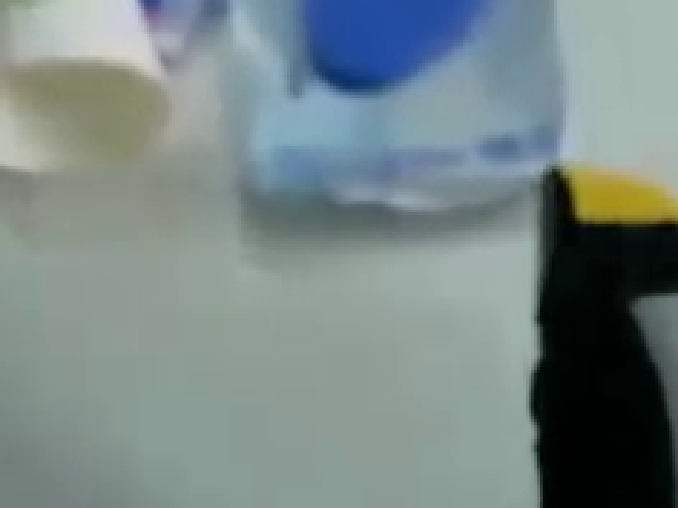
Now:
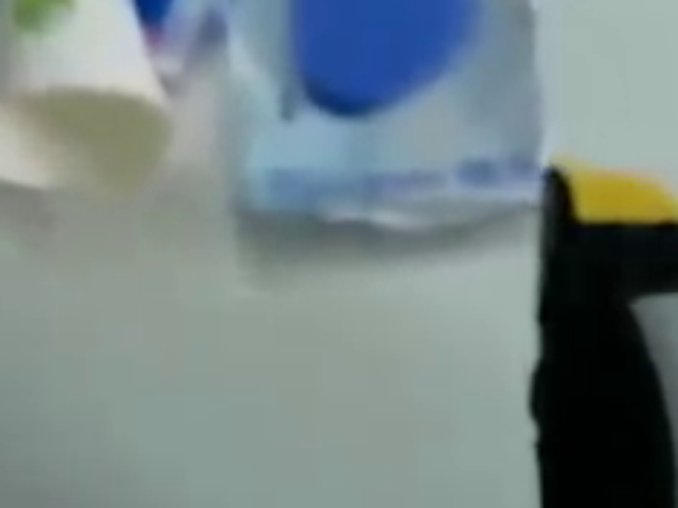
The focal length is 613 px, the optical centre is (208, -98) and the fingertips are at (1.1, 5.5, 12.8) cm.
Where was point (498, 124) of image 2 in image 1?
[519, 98]
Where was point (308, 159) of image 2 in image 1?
[318, 136]
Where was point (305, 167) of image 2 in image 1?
[315, 145]
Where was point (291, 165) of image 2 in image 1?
[299, 143]
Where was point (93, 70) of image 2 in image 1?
[85, 42]
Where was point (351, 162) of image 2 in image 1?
[364, 139]
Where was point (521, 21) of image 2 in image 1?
out of view
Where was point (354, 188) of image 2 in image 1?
[367, 167]
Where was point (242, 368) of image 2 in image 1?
[248, 361]
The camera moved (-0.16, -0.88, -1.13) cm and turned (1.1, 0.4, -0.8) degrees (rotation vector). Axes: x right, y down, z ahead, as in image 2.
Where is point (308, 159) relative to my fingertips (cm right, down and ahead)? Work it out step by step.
Match in image 1: (318, 136)
Lens distortion: too large to triangulate
Depth: about 19.8 cm
Right of the camera: about 3.5 cm
Down from the camera: about 9.0 cm
From the fingertips = (right, down, depth) - fingertips = (3.5, 9.0, 19.8) - (1.1, 5.5, 12.8) = (2.4, 3.5, 7.0) cm
Is that point where the fingertips would close? no
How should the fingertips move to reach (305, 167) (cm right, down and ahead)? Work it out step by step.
Match in image 1: (315, 145)
Lens distortion: too large to triangulate
Depth: about 19.4 cm
Right of the camera: about 3.3 cm
Down from the camera: about 9.1 cm
From the fingertips = (right, down, depth) - fingertips = (3.3, 9.1, 19.4) - (1.1, 5.5, 12.8) = (2.2, 3.6, 6.6) cm
Is that point where the fingertips would close? no
